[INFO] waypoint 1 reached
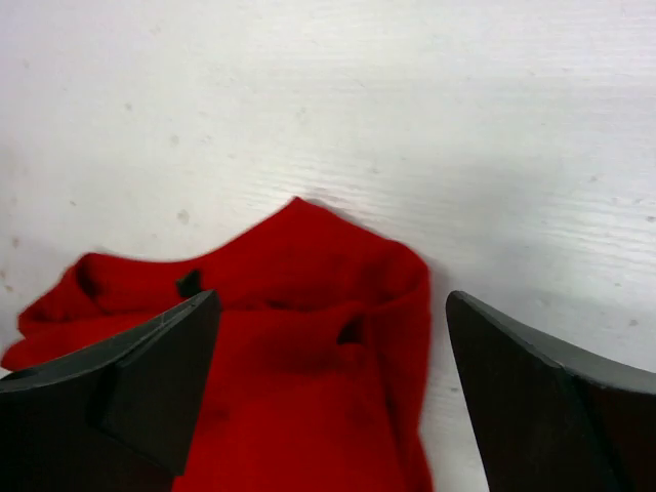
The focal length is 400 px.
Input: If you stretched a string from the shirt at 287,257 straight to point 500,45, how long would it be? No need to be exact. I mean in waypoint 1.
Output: approx 138 mm
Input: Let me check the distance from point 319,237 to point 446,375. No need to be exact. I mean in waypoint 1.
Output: Around 90 mm, point to point.
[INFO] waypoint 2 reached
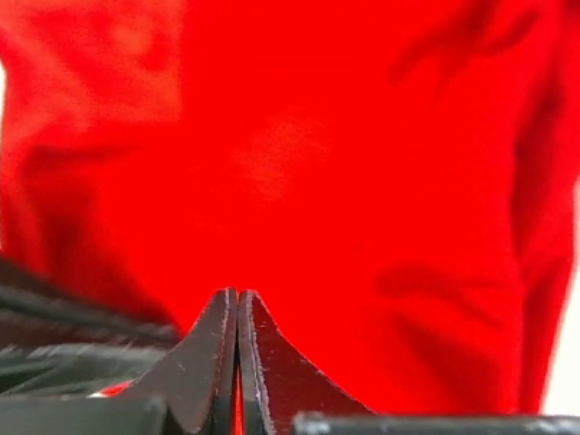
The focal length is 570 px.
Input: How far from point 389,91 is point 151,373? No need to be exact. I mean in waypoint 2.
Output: About 127 mm.
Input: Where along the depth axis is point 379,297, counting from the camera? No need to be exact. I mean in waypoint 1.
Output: Maybe 196 mm.
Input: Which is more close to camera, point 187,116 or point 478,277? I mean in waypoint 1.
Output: Point 478,277 is in front.
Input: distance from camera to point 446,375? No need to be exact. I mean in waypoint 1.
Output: Looks like 190 mm.
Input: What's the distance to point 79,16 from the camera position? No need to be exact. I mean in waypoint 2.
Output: Its depth is about 214 mm.
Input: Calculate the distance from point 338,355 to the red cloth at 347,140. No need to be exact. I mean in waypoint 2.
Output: roughly 73 mm
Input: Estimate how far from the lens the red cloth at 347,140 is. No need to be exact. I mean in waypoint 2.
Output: Somewhere near 191 mm.
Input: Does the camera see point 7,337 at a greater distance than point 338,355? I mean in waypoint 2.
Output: no
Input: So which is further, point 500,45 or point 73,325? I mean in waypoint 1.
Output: That would be point 73,325.
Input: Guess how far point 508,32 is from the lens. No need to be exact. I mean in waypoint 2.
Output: Roughly 167 mm from the viewpoint.
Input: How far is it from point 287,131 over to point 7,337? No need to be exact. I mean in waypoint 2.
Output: Around 112 mm, point to point.
